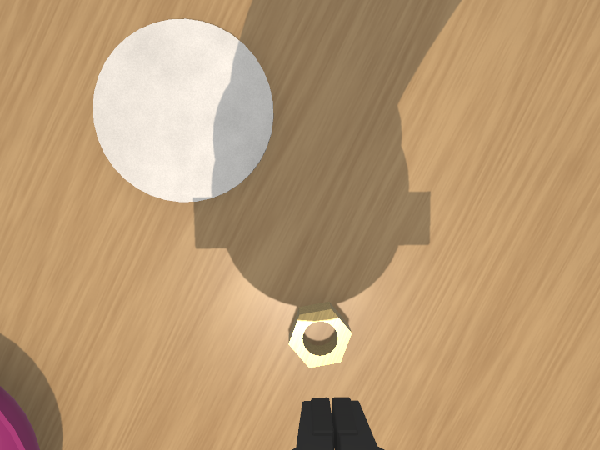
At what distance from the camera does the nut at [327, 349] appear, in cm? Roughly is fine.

29 cm

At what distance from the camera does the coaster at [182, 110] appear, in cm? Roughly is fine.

28 cm

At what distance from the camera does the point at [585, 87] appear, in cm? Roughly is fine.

28 cm

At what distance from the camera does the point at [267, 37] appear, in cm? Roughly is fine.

28 cm

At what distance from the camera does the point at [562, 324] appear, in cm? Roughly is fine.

30 cm

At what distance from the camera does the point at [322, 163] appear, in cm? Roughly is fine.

29 cm

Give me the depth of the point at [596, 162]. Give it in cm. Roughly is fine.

29 cm

